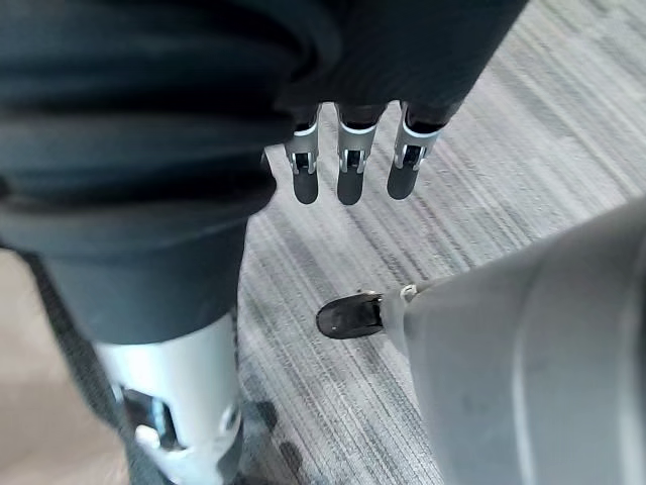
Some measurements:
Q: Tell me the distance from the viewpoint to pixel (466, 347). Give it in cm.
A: 8.8 cm.
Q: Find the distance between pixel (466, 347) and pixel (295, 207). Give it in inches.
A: 19.0 in.
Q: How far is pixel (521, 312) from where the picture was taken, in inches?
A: 3.0 in.
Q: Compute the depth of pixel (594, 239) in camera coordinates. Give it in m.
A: 0.094 m.
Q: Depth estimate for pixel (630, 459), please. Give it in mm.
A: 72 mm.
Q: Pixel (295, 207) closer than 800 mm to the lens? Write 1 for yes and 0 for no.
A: 1
